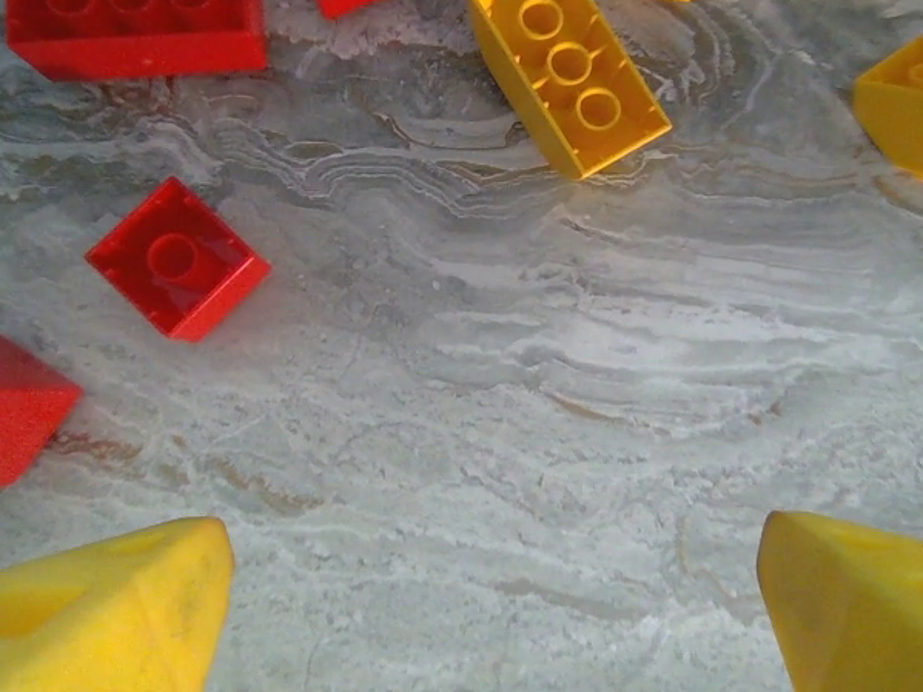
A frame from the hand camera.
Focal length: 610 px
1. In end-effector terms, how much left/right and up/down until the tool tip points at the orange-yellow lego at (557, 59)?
Right 2 cm / up 7 cm
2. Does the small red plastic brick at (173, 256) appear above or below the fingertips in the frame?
Above
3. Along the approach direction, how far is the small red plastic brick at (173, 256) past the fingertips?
Around 8 cm
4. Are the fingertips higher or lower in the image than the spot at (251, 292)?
Lower
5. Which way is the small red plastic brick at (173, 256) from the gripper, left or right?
Left
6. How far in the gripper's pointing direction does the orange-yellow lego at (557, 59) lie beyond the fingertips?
Around 13 cm
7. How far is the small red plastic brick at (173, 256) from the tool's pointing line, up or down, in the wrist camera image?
Up 2 cm
